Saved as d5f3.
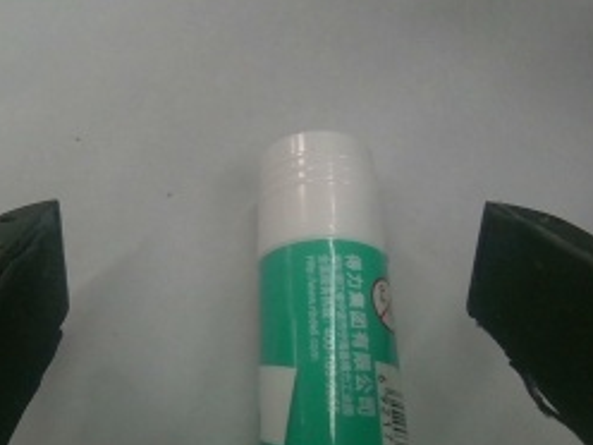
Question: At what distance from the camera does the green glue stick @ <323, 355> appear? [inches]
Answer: By my estimate, the green glue stick @ <323, 355> is 3.5 inches from the camera.

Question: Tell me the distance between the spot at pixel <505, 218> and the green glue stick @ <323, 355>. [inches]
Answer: The spot at pixel <505, 218> and the green glue stick @ <323, 355> sit about 1.5 inches from each other.

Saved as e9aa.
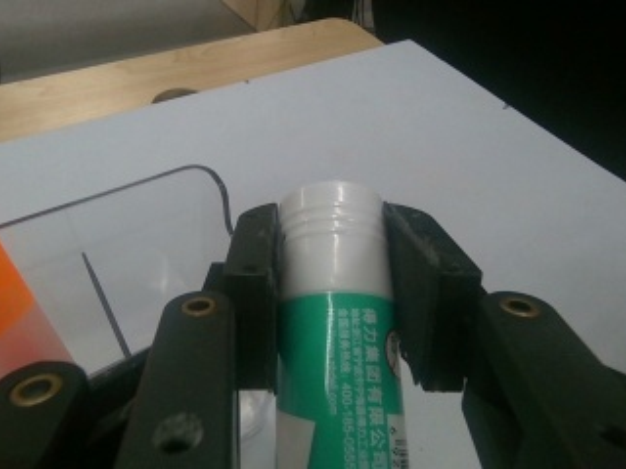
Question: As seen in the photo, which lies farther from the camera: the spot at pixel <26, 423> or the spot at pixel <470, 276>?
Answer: Between the spot at pixel <26, 423> and the spot at pixel <470, 276>, the greater distance from the camera belongs to the spot at pixel <470, 276>.

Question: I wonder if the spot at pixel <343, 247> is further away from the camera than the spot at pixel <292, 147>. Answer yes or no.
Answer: no

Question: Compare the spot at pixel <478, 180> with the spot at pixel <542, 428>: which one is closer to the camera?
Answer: Looking at the spot at pixel <478, 180> and the spot at pixel <542, 428>, the camera sits closer to the spot at pixel <542, 428>.

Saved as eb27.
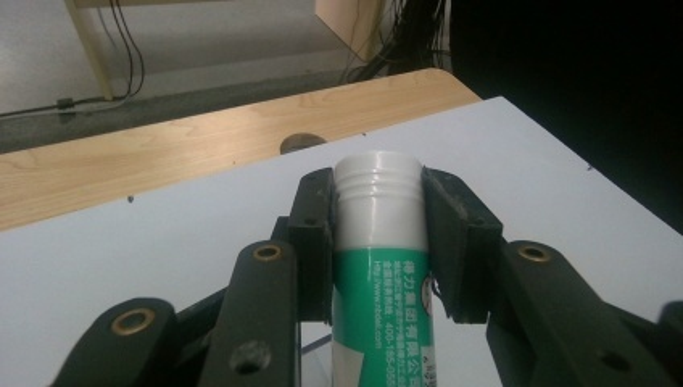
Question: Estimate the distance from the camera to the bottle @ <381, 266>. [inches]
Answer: The image puts the bottle @ <381, 266> at a depth of 3.4 inches.

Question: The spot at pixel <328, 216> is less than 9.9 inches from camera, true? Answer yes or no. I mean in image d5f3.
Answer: yes

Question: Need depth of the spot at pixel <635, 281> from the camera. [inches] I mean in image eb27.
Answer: The spot at pixel <635, 281> appears at a camera distance of 10.5 inches.

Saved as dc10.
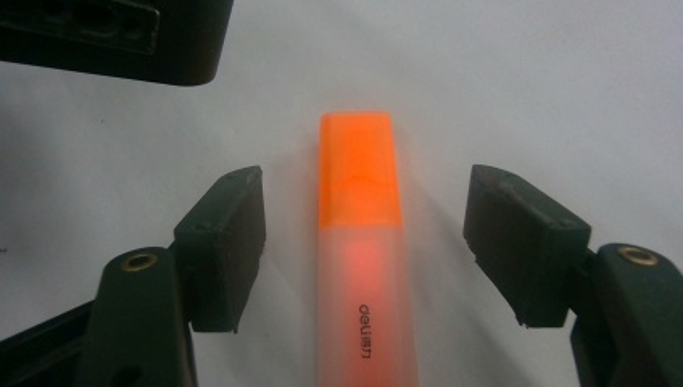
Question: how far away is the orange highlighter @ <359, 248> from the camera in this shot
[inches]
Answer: The orange highlighter @ <359, 248> appears at a camera distance of 3.7 inches.

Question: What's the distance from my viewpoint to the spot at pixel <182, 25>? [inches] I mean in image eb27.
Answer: Measured from the camera, the spot at pixel <182, 25> is 70.0 inches away.

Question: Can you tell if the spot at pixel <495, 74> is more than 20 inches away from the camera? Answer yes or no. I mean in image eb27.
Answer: yes

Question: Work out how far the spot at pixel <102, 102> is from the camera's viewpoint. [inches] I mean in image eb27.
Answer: The camera depth at the spot at pixel <102, 102> is 51.5 inches.

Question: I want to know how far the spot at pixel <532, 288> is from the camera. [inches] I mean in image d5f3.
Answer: The image puts the spot at pixel <532, 288> at a depth of 3.4 inches.

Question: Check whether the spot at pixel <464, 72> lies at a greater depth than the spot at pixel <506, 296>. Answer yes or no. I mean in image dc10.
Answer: yes

